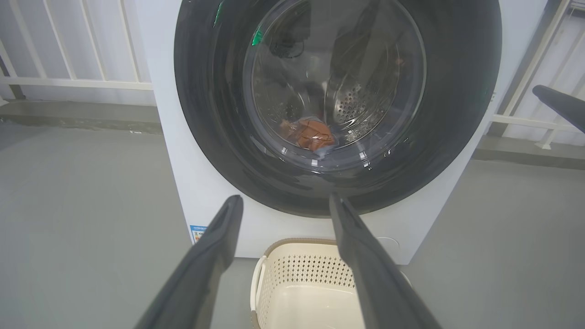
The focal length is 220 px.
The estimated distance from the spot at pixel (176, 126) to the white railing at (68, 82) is 124.8 centimeters.
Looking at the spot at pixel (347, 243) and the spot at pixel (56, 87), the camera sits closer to the spot at pixel (347, 243).
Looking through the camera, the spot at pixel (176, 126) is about 40.8 centimeters away.
